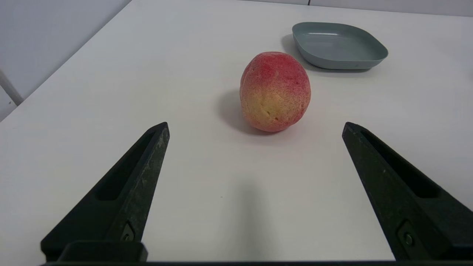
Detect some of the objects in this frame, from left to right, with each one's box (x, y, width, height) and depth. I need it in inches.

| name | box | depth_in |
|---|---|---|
| red yellow peach | [240, 52, 71, 80] | 8.2 |
| gray plastic tray | [292, 22, 96, 47] | 15.6 |

